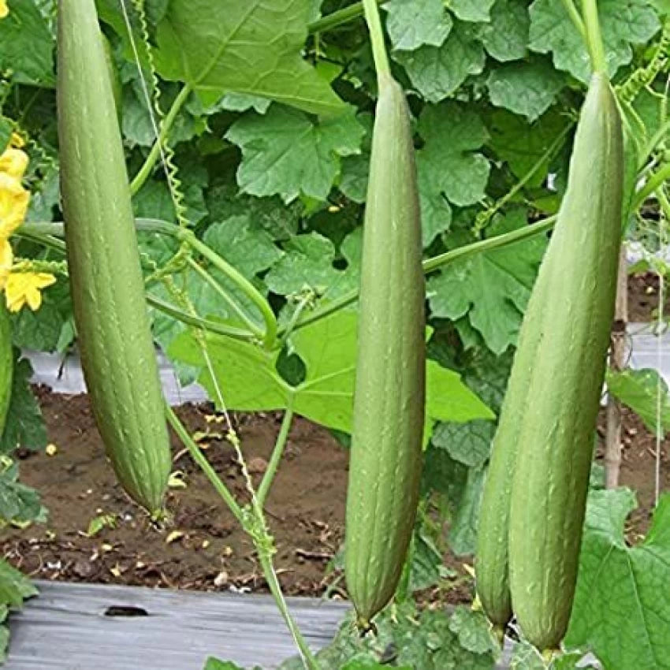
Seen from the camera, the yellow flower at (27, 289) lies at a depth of 163 cm.
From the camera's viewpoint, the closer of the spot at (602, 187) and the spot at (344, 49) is the spot at (602, 187).
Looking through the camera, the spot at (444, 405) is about 187 cm away.
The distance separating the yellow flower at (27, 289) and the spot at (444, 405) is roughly 42 cm.
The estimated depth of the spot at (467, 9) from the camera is 200 cm.
